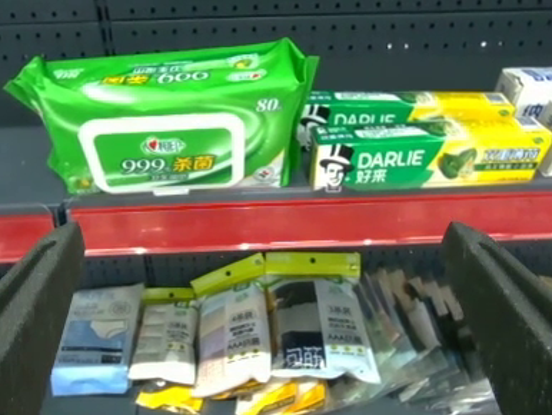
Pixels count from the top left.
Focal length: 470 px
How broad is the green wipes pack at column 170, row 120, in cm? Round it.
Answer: 10 centimetres
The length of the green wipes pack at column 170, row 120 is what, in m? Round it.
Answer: 0.18 metres
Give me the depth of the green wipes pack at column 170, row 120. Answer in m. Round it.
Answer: 0.32 metres
